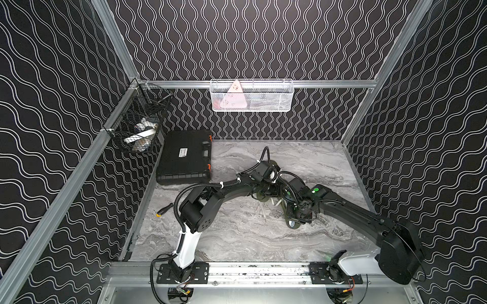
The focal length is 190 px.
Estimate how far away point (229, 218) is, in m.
0.914
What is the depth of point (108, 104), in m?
0.766
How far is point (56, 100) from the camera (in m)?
0.546
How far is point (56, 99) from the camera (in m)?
0.546
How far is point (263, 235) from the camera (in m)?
0.859
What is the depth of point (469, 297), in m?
0.548
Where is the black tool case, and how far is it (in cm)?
(185, 157), 105.4 cm
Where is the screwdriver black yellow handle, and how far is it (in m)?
(162, 210), 0.915 m
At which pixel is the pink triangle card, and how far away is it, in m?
(229, 100), 0.897 m
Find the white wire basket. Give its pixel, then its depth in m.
(265, 98), 0.966 m
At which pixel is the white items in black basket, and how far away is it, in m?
(144, 131), 0.761 m
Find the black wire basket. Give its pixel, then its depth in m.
(136, 125), 0.856 m
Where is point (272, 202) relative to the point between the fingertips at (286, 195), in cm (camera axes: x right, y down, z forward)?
-5.7, 4.3, 5.5
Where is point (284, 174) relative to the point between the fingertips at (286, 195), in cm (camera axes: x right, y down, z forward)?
-2.0, -10.3, -6.1
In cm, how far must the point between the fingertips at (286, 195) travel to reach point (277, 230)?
16.7
